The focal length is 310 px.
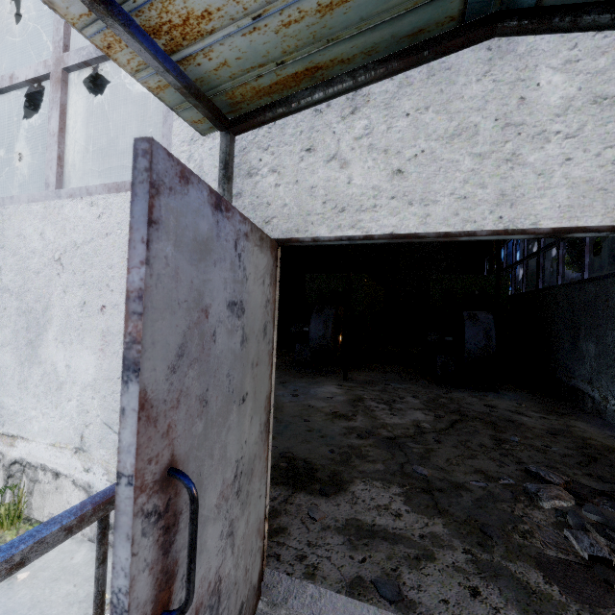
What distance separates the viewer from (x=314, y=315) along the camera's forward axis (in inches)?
352

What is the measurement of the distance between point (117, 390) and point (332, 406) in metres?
4.06

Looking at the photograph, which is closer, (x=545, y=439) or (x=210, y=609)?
(x=210, y=609)

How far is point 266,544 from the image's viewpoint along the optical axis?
6.87ft

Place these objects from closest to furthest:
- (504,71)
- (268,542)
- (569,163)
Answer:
(569,163), (504,71), (268,542)

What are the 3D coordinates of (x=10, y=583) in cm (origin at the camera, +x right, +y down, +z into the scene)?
(-194, 180, 200)

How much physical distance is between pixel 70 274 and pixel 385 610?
10.7 feet

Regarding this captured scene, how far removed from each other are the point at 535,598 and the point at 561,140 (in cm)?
269

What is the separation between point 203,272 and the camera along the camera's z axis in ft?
3.37

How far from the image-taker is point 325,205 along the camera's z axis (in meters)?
1.81

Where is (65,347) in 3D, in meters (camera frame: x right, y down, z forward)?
(-1.98, 0.33, 2.53)

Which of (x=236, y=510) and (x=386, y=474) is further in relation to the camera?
(x=386, y=474)

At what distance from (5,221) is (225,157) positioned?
97.5 inches

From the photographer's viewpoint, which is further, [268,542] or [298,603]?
[268,542]

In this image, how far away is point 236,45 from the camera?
144 cm

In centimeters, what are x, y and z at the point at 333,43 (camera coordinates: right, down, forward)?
(13, -128, 149)

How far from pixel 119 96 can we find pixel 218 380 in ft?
31.6

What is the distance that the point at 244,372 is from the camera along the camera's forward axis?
144cm

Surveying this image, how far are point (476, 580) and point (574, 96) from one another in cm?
288

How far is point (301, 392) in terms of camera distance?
659 cm

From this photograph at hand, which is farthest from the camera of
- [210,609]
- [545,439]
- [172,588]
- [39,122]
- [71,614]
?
[39,122]

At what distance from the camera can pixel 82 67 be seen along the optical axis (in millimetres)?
2664

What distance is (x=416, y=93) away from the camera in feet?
5.41
